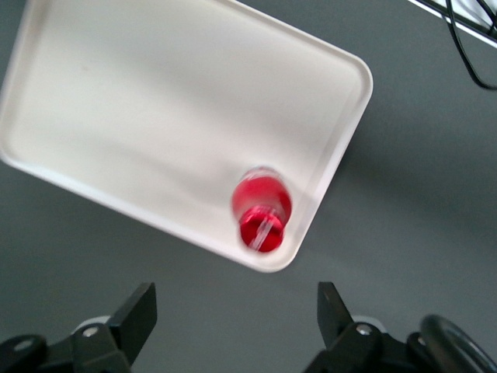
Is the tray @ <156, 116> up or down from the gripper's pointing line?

up

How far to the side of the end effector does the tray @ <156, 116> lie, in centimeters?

10.0 cm to the left

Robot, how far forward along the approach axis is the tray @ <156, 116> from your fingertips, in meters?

roughly 0.200 m

